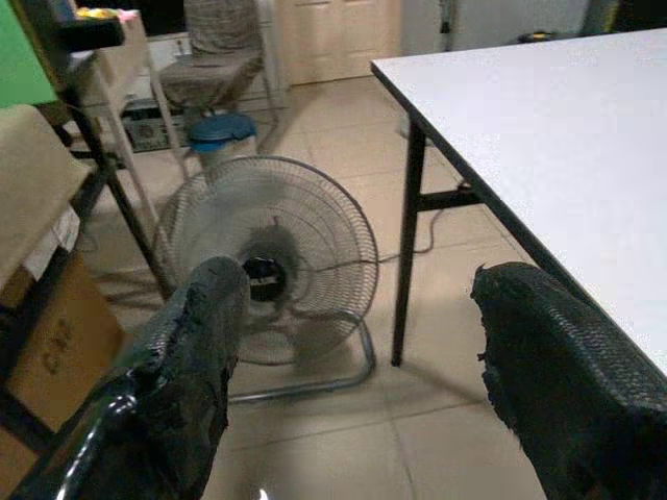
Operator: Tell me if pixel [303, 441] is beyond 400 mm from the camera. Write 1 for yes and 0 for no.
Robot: 1
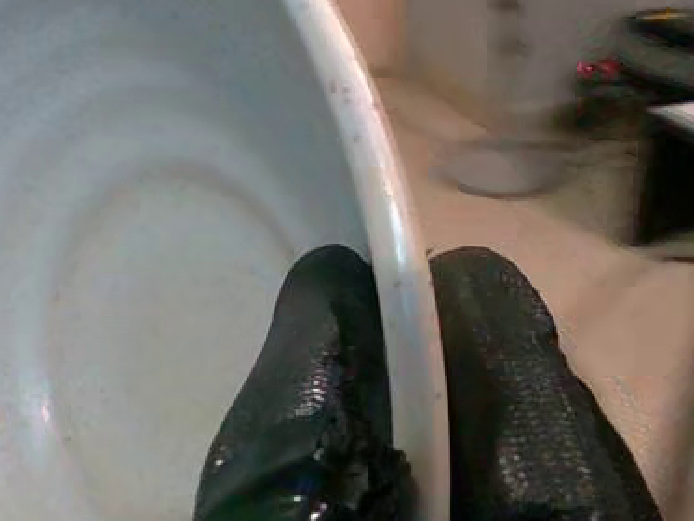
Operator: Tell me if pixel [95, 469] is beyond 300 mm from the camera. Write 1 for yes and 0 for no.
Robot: 0
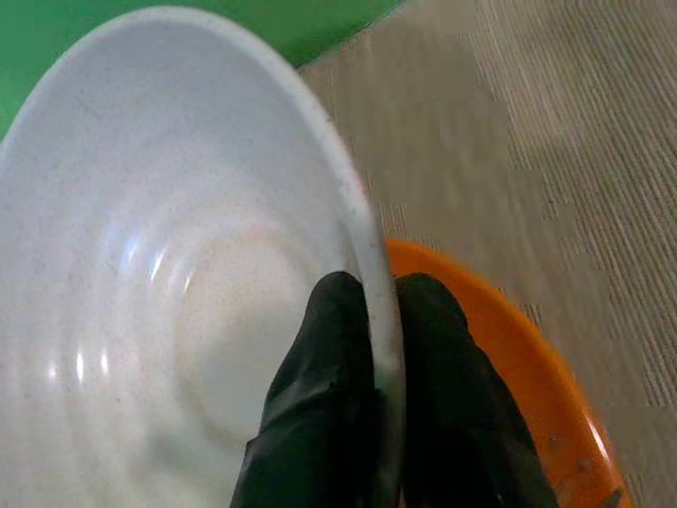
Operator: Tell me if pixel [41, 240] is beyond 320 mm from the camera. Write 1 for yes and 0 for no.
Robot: 0
